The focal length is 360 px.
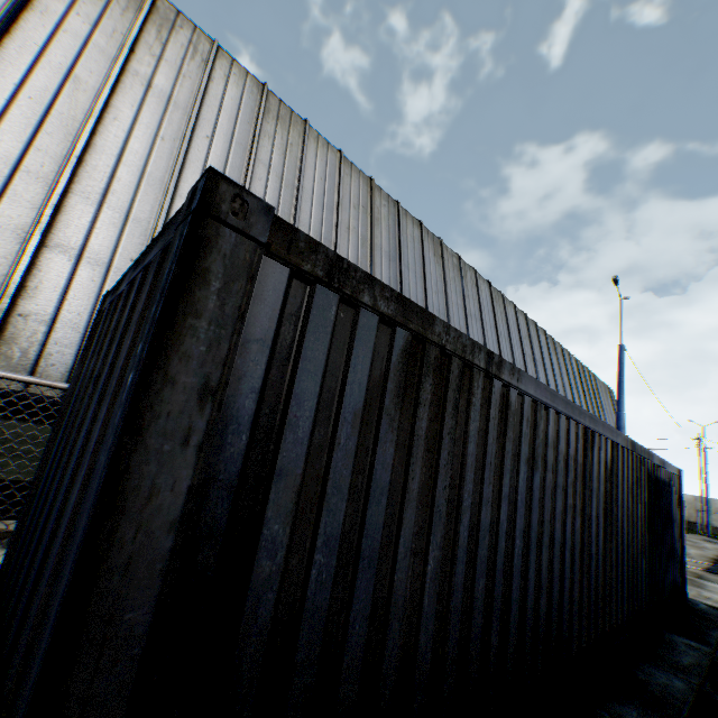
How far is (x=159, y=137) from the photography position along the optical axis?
24.2ft

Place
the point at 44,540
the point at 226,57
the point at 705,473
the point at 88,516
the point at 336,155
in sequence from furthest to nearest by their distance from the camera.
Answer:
the point at 705,473, the point at 336,155, the point at 226,57, the point at 44,540, the point at 88,516

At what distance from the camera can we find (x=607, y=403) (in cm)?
3041

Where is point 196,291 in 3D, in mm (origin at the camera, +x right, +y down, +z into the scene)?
(-588, -246, 1303)

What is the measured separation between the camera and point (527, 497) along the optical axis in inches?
127

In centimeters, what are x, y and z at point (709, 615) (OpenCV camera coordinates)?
(748, 547, 766)

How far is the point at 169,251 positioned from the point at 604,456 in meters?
5.62

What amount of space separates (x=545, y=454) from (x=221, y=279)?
343 cm

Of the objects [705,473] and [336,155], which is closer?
[336,155]

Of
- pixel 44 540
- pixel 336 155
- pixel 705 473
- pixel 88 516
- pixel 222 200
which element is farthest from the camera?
pixel 705 473

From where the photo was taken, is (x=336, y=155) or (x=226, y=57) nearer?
(x=226, y=57)

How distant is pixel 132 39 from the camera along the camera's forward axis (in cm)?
741

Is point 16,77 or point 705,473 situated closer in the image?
point 16,77

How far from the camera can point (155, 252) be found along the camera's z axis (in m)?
1.82

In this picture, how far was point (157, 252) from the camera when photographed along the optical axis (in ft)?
5.79

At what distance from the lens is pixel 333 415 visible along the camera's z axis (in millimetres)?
1788

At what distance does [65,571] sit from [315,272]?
142 centimetres

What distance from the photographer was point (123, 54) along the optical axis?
7.18 meters

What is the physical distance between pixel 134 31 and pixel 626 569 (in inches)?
525

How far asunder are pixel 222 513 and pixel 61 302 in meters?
5.84

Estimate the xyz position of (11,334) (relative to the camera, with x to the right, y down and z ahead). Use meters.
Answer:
(-4.75, -0.33, 4.91)

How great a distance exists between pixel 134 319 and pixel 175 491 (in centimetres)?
91

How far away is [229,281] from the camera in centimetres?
139
